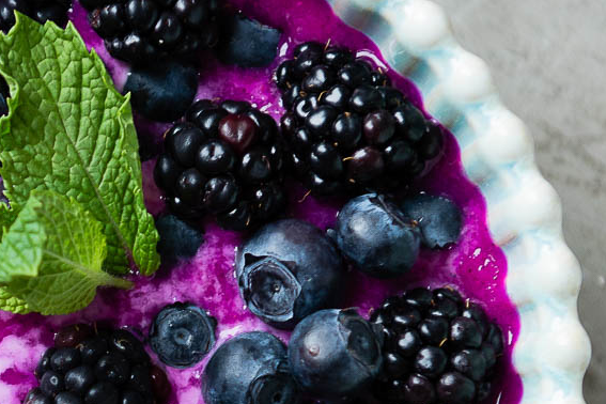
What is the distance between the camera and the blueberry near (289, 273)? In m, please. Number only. 0.241
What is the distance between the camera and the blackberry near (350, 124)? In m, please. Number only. 0.237
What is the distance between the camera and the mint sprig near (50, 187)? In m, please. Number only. 0.241
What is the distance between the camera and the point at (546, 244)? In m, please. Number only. 0.246
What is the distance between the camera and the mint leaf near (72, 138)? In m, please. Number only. 0.241
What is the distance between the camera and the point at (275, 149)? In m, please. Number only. 0.242
